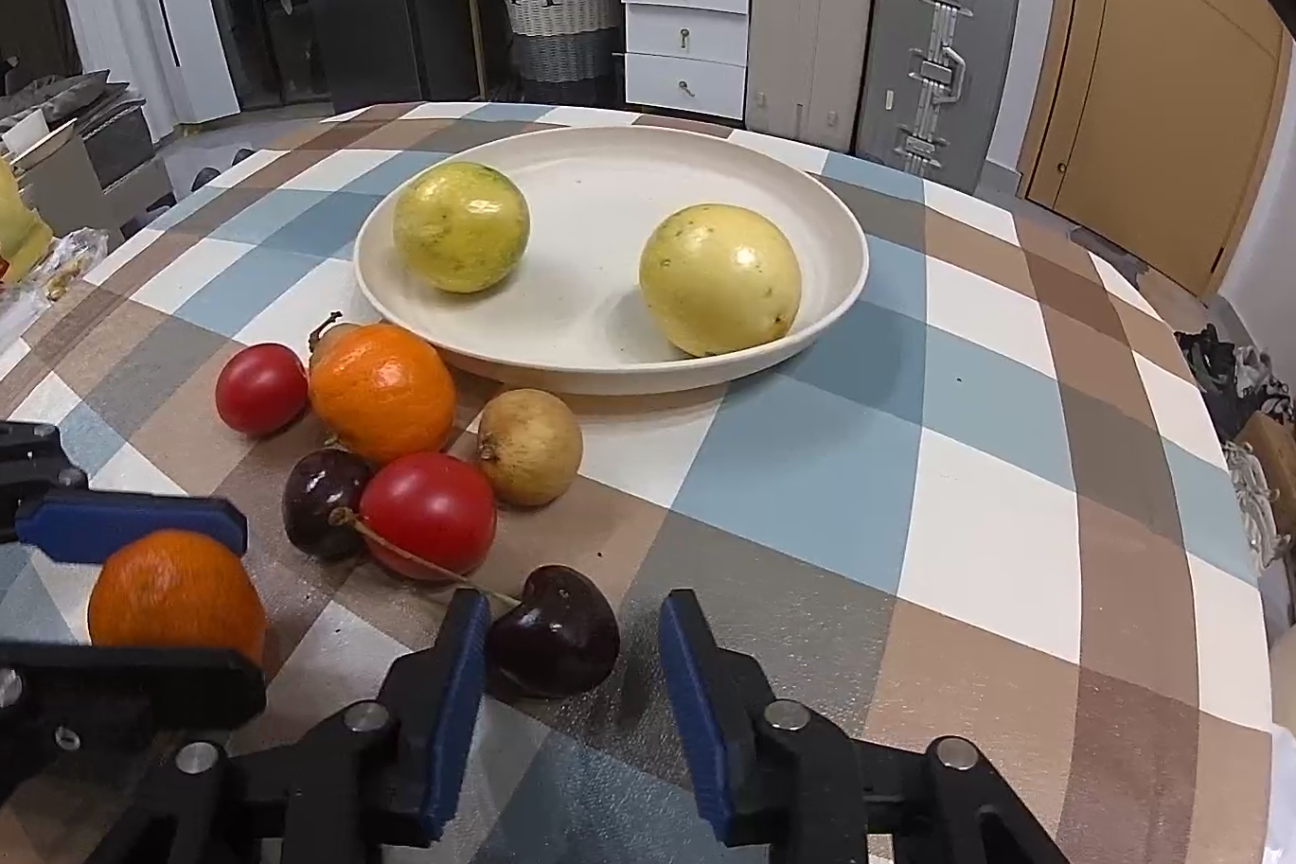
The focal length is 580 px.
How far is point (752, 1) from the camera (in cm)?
102.7
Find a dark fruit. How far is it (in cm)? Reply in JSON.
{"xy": [558, 643], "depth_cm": 11.1}
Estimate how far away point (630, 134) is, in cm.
26.5
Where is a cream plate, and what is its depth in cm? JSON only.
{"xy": [569, 323], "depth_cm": 19.9}
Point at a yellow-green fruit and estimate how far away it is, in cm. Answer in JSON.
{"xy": [721, 280], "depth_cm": 14.8}
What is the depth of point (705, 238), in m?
0.149
